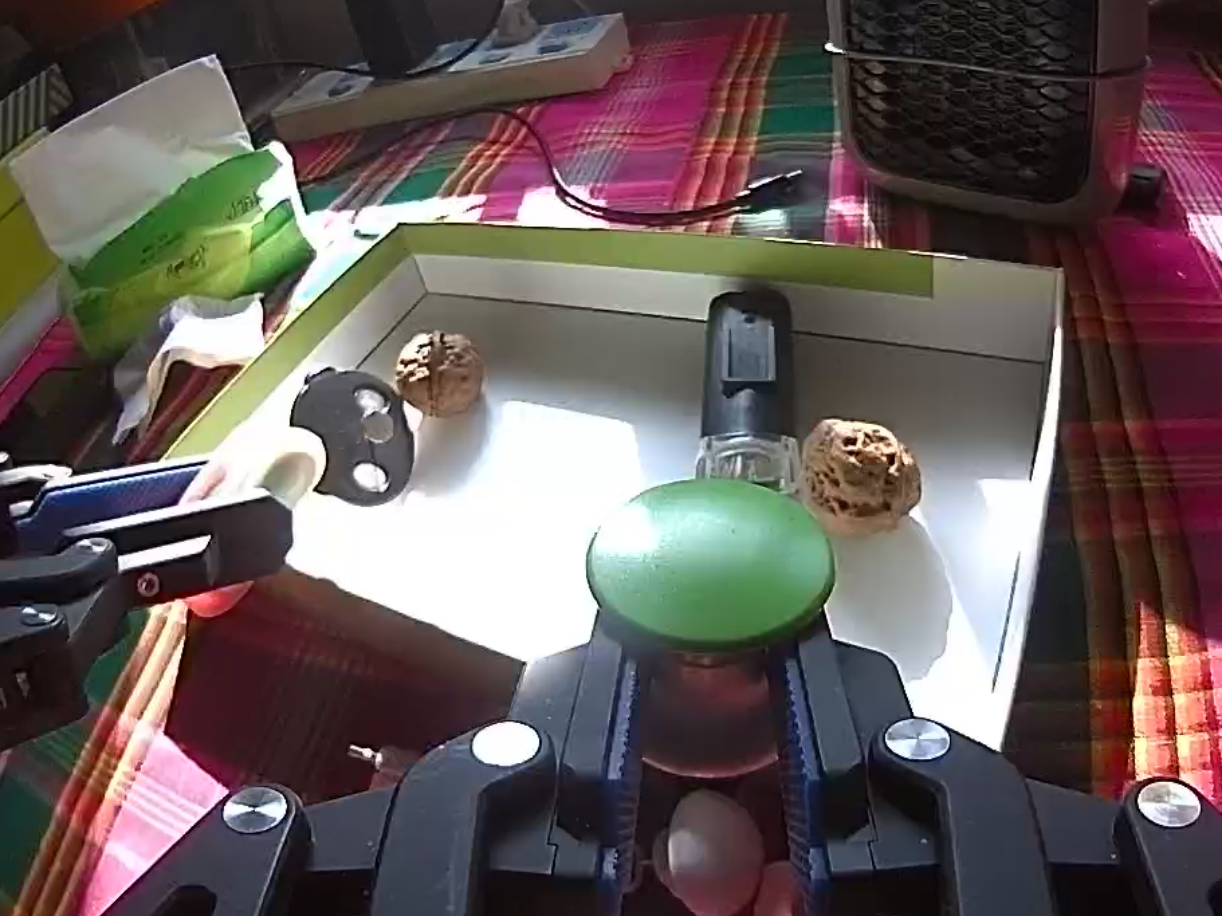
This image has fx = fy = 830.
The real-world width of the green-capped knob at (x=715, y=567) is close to 0.032 m.
